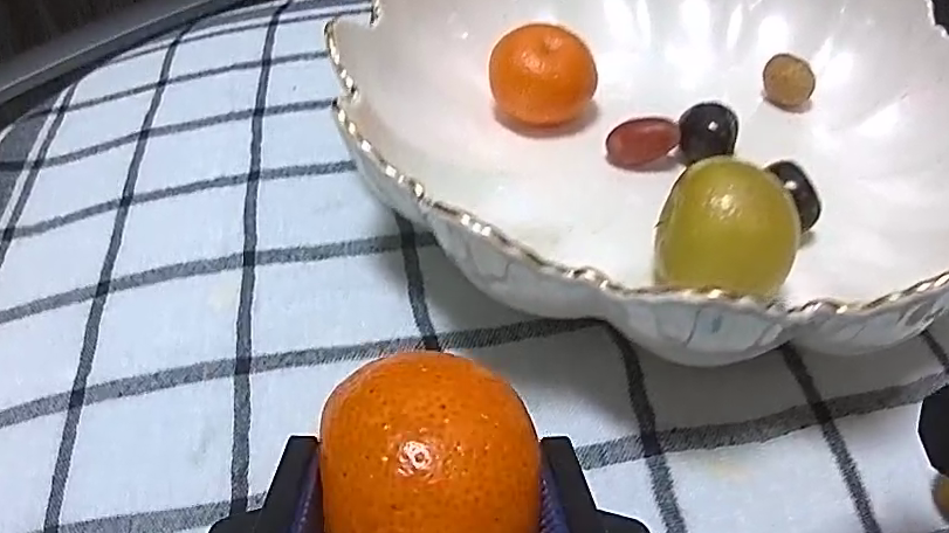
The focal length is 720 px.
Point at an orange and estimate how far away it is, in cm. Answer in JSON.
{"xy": [425, 441], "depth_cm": 10.3}
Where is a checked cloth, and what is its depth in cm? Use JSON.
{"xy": [165, 262], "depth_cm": 27.2}
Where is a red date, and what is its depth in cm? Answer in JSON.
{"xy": [640, 140], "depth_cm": 27.2}
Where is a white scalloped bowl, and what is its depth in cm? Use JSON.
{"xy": [919, 157], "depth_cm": 25.5}
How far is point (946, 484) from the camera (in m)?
0.165
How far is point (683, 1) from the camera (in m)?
0.340
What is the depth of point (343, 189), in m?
0.297
